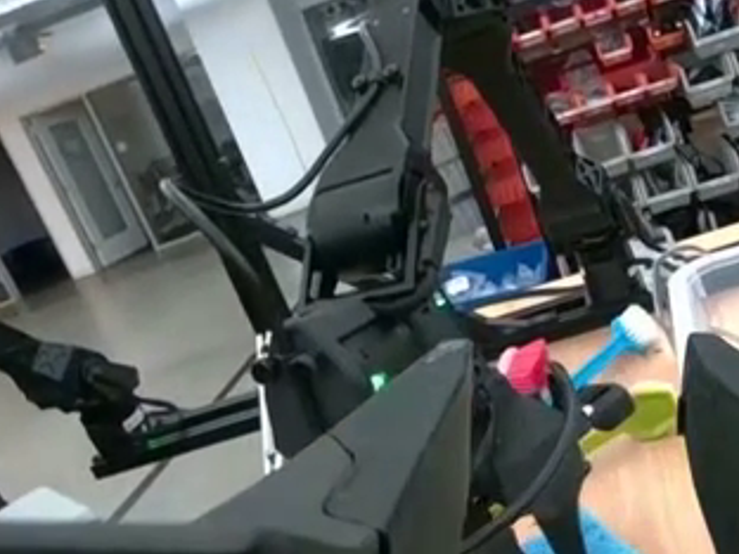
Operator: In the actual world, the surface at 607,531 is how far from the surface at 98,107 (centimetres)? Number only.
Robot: 571.1
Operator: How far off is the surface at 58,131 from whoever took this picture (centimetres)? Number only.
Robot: 563.0
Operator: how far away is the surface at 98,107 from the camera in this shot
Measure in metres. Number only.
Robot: 5.644
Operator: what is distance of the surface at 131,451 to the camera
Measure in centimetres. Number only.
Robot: 96.1
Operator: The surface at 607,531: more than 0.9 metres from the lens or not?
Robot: No
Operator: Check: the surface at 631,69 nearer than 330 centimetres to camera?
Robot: Yes
